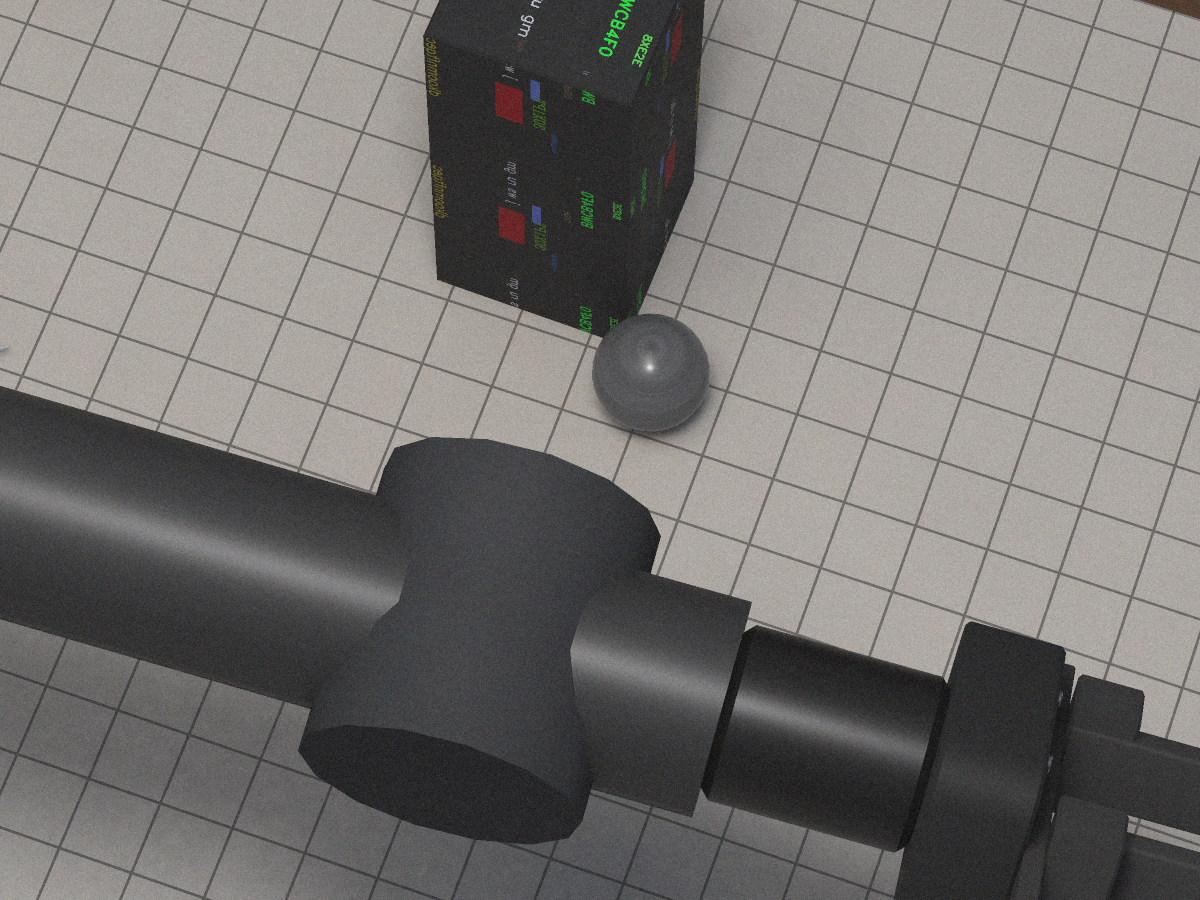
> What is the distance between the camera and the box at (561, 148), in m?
From the look of it, the box at (561, 148) is 1.43 metres from the camera.
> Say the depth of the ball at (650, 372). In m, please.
Relative to the camera, the ball at (650, 372) sits at a depth of 1.50 metres.
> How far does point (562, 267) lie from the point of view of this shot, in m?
Seen from the camera, point (562, 267) lies at a depth of 1.51 metres.
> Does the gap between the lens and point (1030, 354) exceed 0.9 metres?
Yes
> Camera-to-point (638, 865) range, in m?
The estimated depth of point (638, 865) from the camera is 1.47 metres.
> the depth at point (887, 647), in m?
Looking through the camera, point (887, 647) is about 1.50 metres away.
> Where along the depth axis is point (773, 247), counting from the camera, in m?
From the lens, point (773, 247) is about 1.56 metres away.
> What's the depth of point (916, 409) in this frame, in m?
Point (916, 409) appears at a camera distance of 1.54 metres.
